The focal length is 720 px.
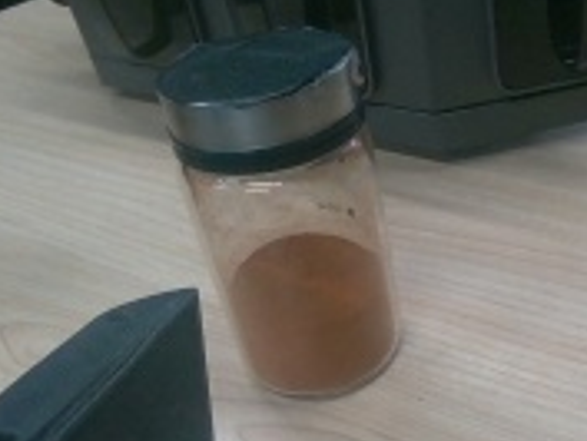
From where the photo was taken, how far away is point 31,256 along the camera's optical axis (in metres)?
0.348

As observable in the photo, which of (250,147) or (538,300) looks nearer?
(250,147)

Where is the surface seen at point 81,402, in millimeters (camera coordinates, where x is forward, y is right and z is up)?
(74, -20, -18)

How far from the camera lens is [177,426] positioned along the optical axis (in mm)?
90

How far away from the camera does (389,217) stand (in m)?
0.326

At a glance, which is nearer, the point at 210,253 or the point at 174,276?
the point at 210,253

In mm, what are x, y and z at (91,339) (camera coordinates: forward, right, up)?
(87, -22, -14)

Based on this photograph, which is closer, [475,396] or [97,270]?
[475,396]

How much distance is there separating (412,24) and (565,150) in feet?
0.329

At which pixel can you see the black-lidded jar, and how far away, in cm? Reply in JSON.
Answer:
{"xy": [286, 223], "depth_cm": 20.8}

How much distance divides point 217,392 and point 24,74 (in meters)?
0.402

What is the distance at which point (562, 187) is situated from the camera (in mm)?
317

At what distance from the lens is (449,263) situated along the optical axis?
0.288 metres

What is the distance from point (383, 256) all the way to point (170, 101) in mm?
78

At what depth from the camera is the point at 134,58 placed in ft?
1.582

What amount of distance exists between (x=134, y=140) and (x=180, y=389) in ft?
1.180

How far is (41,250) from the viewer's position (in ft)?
1.149

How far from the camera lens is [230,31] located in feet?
1.319
